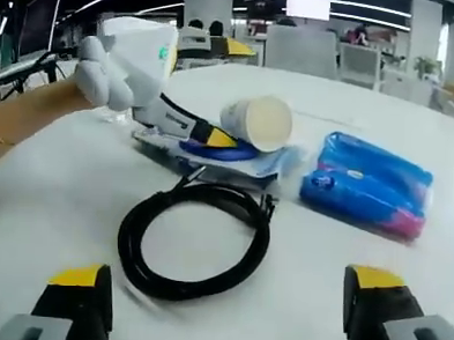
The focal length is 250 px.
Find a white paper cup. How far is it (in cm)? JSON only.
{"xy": [261, 122], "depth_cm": 28.5}
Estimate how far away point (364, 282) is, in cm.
7.8
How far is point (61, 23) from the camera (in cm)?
423.6
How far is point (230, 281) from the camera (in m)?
0.135
